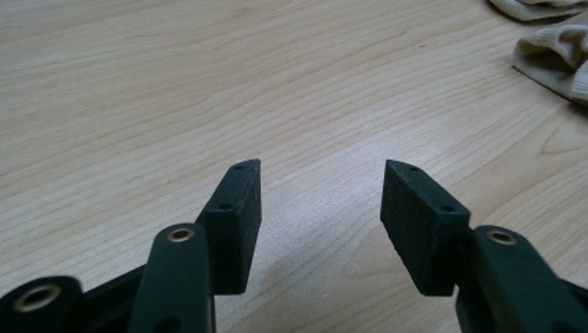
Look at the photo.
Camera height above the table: 126 mm
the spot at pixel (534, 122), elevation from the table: 0 mm
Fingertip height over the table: 30 mm
